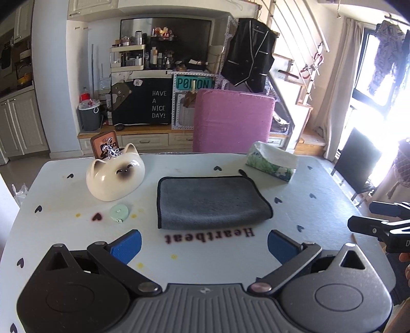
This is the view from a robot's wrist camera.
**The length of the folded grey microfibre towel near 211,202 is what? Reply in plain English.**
Probably 300 millimeters.

